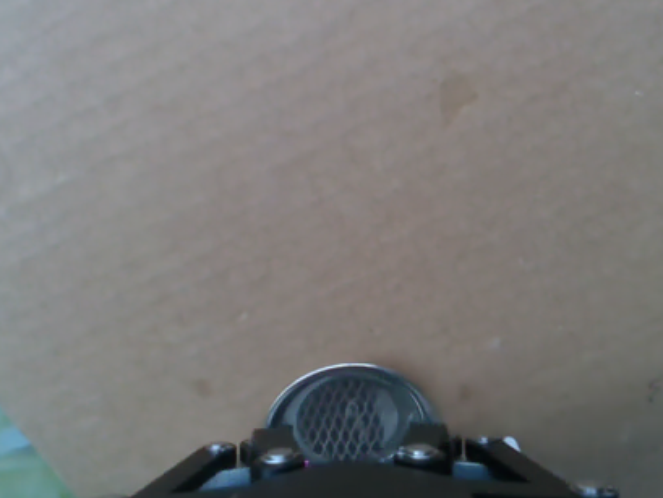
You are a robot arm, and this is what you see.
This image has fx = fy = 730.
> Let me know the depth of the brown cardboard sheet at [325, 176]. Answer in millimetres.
228 millimetres.
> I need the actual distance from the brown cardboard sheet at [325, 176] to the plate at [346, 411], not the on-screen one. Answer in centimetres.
7.8 centimetres.
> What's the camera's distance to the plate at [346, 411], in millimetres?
242 millimetres.
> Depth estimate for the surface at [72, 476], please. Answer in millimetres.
275 millimetres.
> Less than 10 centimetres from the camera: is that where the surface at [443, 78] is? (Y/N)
N.
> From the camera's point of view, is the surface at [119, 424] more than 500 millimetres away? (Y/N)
N.
